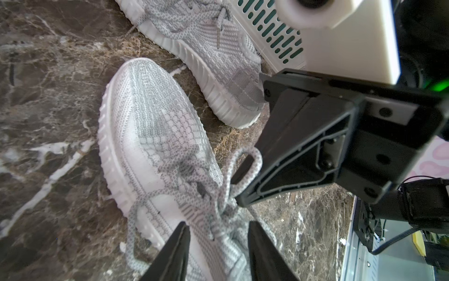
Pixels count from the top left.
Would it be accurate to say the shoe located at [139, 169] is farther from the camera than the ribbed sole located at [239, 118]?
No
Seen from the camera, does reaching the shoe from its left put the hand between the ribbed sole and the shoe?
No
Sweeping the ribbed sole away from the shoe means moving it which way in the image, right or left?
Right
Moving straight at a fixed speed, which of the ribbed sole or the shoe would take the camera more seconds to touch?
The ribbed sole
